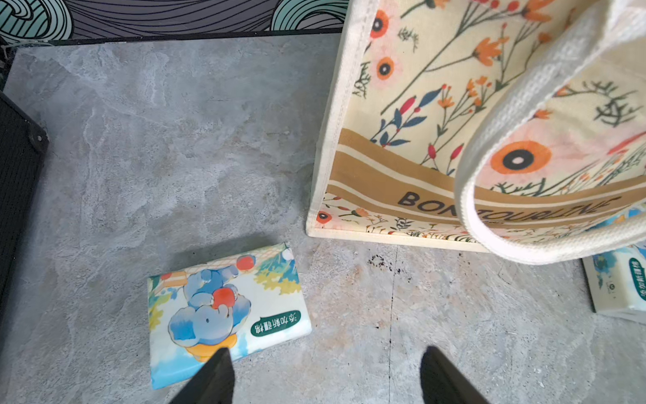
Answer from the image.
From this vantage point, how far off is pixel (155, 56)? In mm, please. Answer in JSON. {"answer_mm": 454}
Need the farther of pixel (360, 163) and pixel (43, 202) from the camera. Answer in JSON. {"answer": "pixel (43, 202)"}
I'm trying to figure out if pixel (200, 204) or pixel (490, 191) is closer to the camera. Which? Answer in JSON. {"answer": "pixel (490, 191)"}
